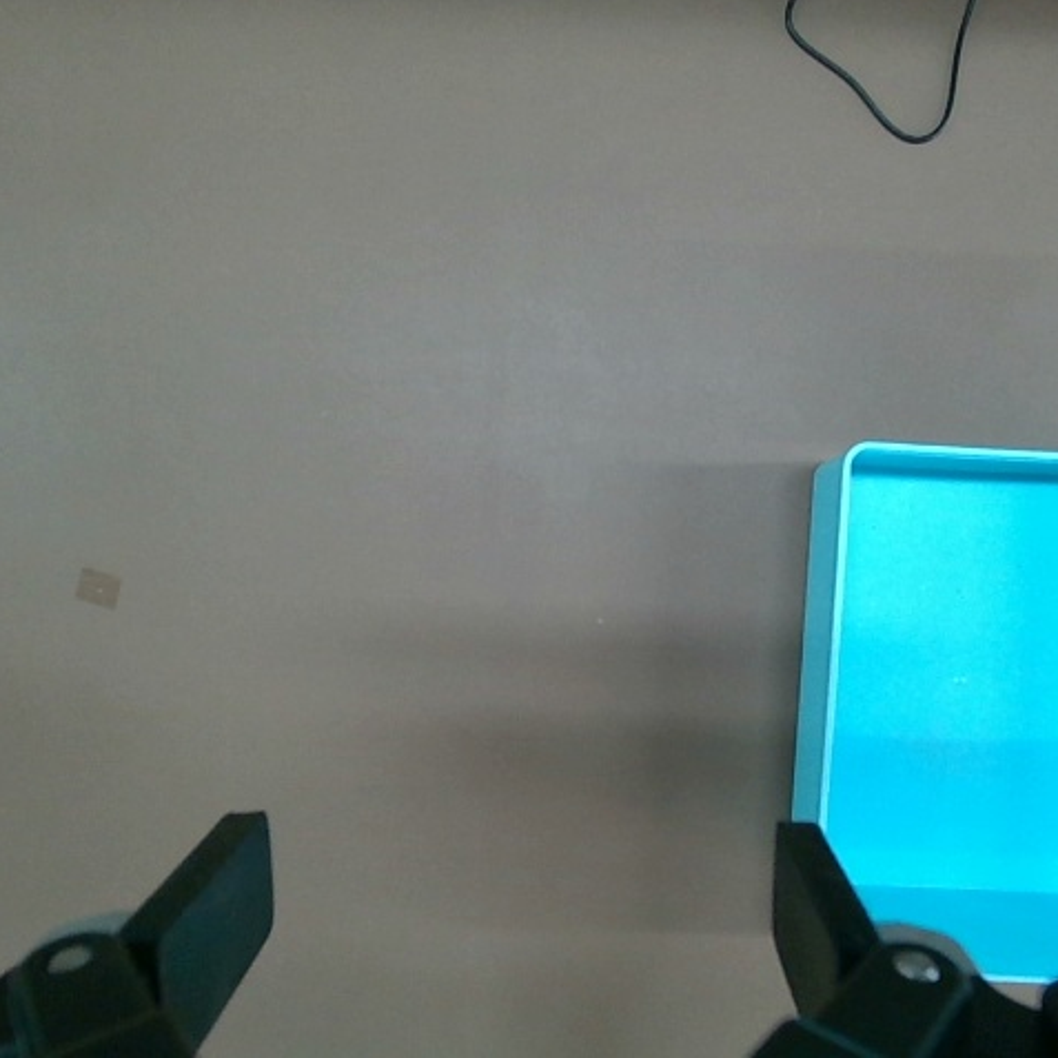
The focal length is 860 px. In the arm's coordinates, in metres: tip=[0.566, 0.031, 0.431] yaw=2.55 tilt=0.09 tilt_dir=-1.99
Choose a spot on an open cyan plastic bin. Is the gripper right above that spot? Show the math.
Open cyan plastic bin: at (815, 662)
Going straight down, the gripper lands at: (575, 596)
Gap right in the picture ≈ 0.154 m
Gap up in the picture ≈ -0.040 m
Picture right, in the arm's axes = (cos(yaw), sin(yaw)) = (cos(2.55), sin(2.55)) = (-0.830, 0.558)
Picture up, in the arm's axes = (-sin(yaw), cos(yaw)) = (-0.558, -0.830)
Move = gap right × picture right + gap up × picture up = 0.154 × (-0.830, 0.558) + (-0.040) × (-0.558, -0.830) = (-0.105, 0.119) m
Goal = tip + move = (0.566, 0.031) + (-0.105, 0.119) = (0.461, 0.150) m
Length of the move = √((-0.105)² + 0.119²) = 0.159 m
Lined up (within 0.02 m)? 0.159 ≥ 0.02, so no
